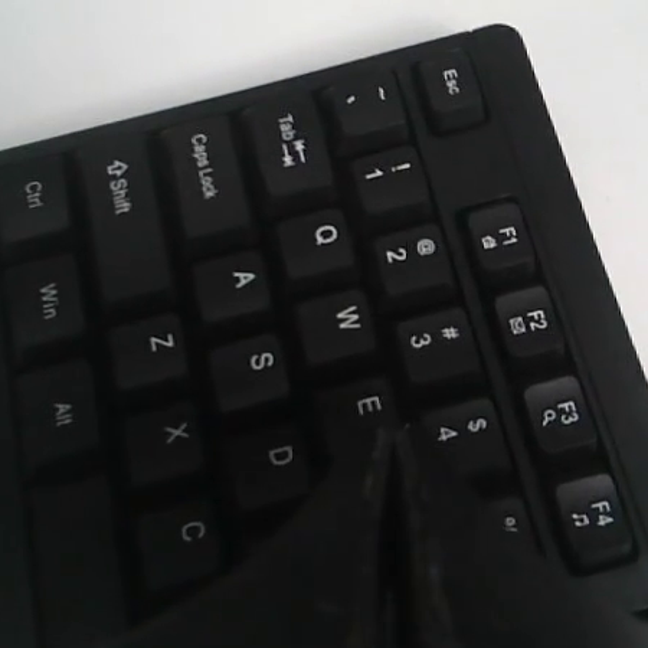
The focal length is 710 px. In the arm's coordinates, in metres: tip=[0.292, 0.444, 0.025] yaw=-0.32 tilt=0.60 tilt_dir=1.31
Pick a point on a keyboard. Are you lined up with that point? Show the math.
Keyboard: at (199, 295)
Spot straight below the gripper: (391, 514)
Error right in the picture ≈ -0.041 m
Error up in the picture ≈ 0.043 m
Picture right, in the arm's axes = (cos(yaw), sin(yaw)) = (cos(-0.32), sin(-0.32)) = (0.949, -0.315)
Picture up, in the arm's axes = (-sin(yaw), cos(yaw)) = (0.315, 0.949)
Move = error right * picture right + error up * picture up = -0.041 * (0.949, -0.315) + 0.043 * (0.315, 0.949) = (-0.025, 0.054) m
Goal = tip + move = (0.292, 0.444) + (-0.025, 0.054) = (0.267, 0.498) m
Length of the move = sqrt((-0.025)^2 + 0.054^2) = 0.060 m
Lined up (within 0.02 m)? 0.060 >= 0.02, so no
